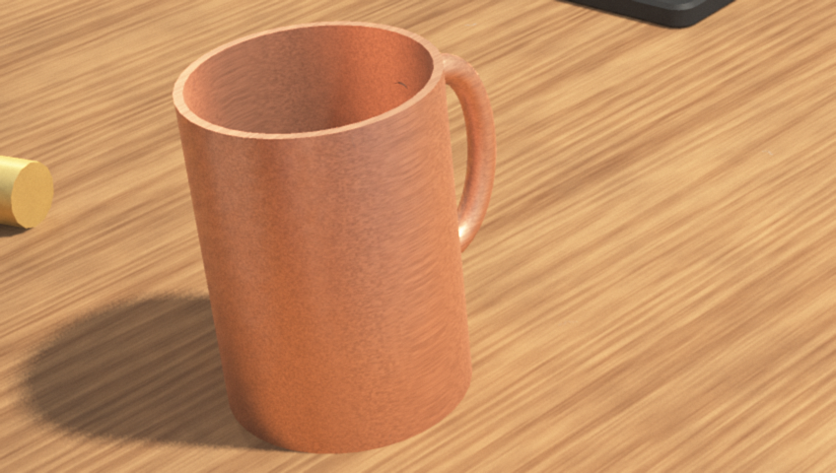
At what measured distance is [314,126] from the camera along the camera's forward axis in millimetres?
575

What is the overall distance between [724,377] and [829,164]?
0.495 feet

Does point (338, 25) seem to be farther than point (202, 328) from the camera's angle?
No

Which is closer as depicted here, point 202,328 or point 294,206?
point 294,206

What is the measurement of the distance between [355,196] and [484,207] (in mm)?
106

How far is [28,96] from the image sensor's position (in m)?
0.804

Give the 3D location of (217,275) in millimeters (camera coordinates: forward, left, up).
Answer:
(532, 62, -12)

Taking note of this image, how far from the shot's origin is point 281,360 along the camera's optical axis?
531 mm

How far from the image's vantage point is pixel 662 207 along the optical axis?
25.97 inches

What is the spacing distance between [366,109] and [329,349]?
89mm

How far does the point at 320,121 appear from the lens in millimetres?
574

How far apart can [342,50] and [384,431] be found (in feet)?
0.405

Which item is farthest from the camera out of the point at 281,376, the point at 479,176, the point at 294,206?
the point at 479,176

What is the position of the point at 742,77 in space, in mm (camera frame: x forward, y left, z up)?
(750, -141, 69)

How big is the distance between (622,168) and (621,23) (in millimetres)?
144

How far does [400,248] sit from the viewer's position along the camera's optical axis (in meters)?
0.516

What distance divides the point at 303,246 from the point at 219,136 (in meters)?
0.041

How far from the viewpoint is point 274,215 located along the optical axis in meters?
0.503

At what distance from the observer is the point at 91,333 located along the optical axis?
620mm

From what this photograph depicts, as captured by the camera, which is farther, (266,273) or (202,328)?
(202,328)

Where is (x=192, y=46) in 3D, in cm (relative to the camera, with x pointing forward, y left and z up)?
(83.6, 10.9, 9.2)

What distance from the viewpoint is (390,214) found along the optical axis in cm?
50.9

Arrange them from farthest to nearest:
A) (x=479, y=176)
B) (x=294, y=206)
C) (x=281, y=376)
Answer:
(x=479, y=176)
(x=281, y=376)
(x=294, y=206)
